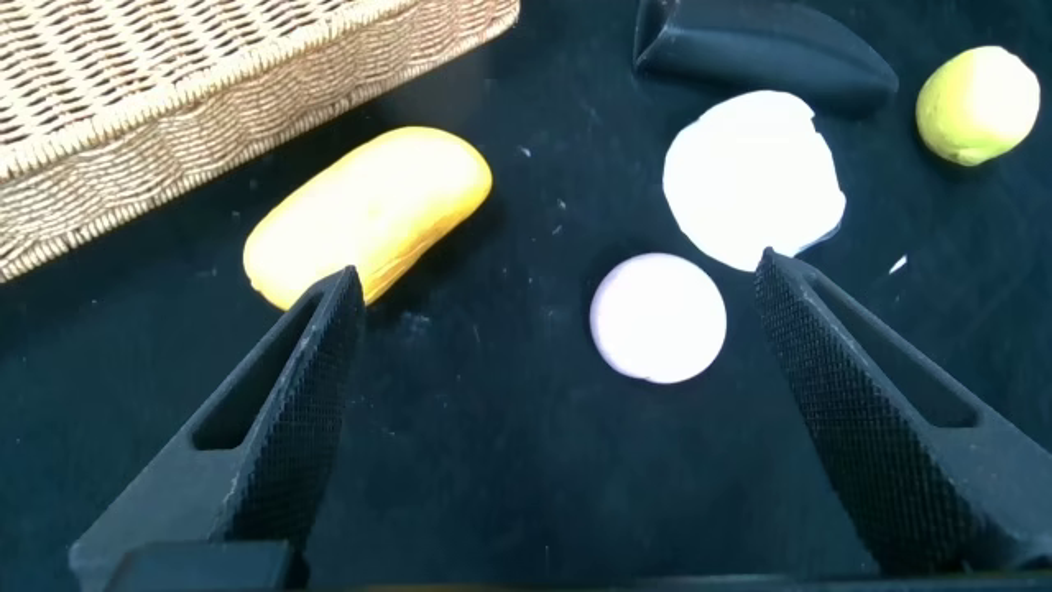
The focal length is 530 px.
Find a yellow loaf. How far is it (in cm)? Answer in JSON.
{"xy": [382, 204], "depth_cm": 22.9}
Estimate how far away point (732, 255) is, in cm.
31.6
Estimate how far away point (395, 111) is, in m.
0.292
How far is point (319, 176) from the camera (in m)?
0.233
